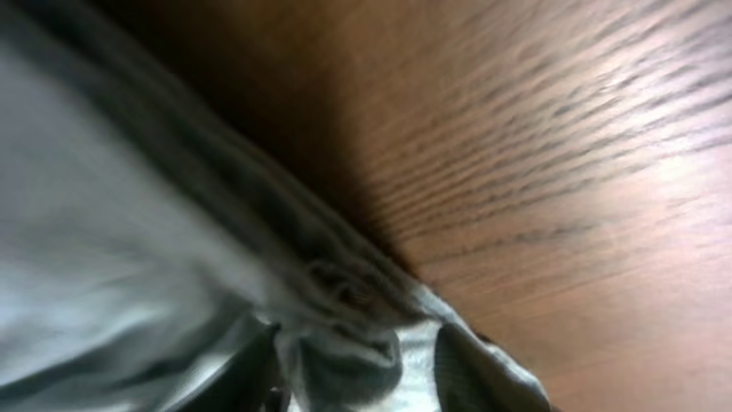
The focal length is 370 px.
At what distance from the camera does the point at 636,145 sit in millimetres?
71

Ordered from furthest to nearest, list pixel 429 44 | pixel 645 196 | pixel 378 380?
pixel 378 380 > pixel 645 196 > pixel 429 44

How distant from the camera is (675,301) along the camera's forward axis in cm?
10.5

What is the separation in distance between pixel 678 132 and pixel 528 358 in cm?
9.2

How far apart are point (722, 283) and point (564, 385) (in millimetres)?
70

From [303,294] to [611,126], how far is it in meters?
0.07

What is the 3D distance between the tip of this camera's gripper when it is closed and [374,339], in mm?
5

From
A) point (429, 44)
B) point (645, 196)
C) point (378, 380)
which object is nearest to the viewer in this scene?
point (429, 44)

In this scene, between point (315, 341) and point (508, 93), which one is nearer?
point (508, 93)

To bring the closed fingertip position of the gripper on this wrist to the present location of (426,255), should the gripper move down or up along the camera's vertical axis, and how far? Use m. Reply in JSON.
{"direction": "up", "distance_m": 0.022}

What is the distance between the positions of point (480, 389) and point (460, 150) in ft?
0.14

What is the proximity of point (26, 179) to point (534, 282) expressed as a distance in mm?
117

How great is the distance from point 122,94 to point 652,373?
0.18 metres

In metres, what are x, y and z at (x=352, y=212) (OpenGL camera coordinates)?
(-0.002, -0.002, -0.083)

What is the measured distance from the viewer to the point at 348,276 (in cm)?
8.8

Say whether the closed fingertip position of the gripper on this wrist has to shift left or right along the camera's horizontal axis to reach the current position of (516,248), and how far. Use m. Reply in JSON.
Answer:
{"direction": "right", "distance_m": 0.038}

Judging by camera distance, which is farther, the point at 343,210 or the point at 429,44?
the point at 343,210

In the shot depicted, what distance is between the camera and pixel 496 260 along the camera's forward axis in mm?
94

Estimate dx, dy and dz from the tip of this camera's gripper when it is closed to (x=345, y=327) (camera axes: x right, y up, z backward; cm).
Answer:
(-0.4, 0.4, 0.0)

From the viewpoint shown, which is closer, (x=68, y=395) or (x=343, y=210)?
(x=343, y=210)

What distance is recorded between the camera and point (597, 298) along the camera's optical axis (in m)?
0.10

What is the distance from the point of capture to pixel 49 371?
114mm

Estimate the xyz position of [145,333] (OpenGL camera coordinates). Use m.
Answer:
(-0.060, -0.036, -0.102)

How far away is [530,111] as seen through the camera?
2.60 inches

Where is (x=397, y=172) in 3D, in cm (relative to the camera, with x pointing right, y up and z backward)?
(0.7, 0.7, -7.5)

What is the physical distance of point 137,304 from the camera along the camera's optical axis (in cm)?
9.4

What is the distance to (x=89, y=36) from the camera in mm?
54
